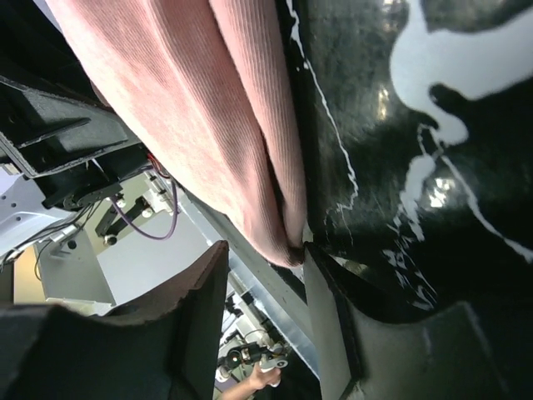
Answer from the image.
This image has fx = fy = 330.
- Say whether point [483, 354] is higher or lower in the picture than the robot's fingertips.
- Lower.
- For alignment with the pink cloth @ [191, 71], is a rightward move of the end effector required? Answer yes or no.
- No.
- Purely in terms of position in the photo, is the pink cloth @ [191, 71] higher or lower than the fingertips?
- Higher.
